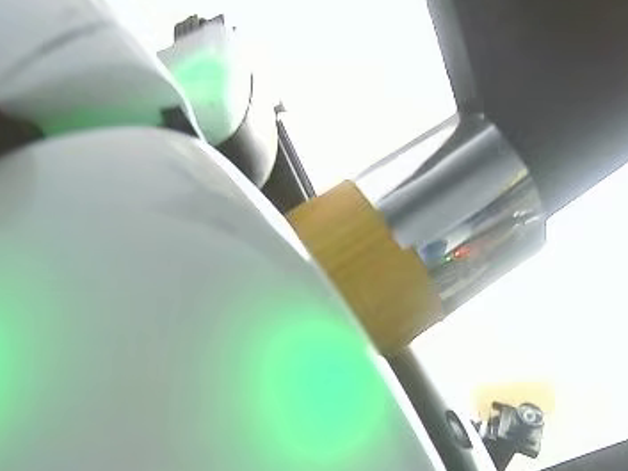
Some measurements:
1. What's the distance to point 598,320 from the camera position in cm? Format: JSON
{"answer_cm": 55.9}
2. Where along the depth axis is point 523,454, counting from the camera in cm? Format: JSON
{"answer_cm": 38.8}
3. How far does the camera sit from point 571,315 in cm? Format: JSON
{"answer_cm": 55.2}
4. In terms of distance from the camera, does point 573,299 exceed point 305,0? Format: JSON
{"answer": true}
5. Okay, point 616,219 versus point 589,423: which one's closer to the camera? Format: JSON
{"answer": "point 616,219"}
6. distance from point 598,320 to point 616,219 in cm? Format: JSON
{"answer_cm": 11.6}
